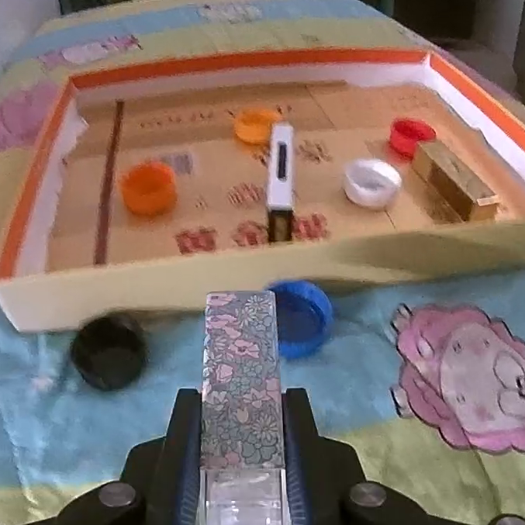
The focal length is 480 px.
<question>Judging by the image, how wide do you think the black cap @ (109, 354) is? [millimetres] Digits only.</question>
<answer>30</answer>
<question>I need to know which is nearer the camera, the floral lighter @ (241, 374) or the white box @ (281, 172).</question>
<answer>floral lighter</answer>
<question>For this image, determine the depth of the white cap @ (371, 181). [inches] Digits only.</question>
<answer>10.1</answer>
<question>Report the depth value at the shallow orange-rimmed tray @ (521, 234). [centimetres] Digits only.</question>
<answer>19.8</answer>
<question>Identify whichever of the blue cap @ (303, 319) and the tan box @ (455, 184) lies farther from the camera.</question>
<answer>tan box</answer>
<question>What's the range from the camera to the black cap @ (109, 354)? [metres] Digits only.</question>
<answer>0.180</answer>
